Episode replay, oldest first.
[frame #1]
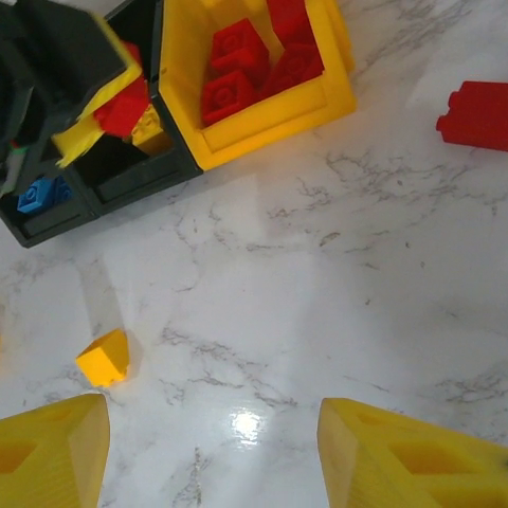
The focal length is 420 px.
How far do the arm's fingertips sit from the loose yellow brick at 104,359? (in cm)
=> ~25.2 cm
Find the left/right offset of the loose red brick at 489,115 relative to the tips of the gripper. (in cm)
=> right: 14.7 cm
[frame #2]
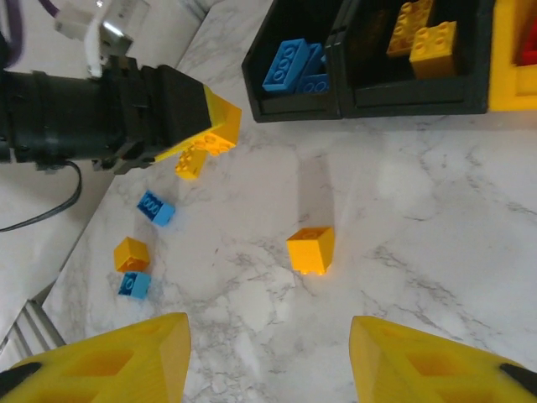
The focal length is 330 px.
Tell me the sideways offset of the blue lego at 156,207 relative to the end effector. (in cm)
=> left: 15.9 cm
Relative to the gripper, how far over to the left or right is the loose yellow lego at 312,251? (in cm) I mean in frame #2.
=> right: 3.4 cm
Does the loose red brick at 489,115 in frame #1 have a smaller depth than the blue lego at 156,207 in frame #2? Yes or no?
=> yes
